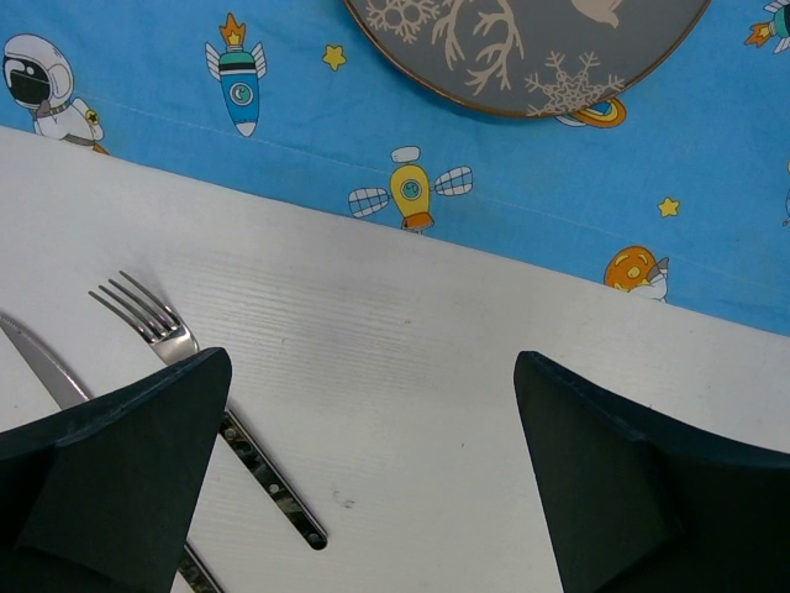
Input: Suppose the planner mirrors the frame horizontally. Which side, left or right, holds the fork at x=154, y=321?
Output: right
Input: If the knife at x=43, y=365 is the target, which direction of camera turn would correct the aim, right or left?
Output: left
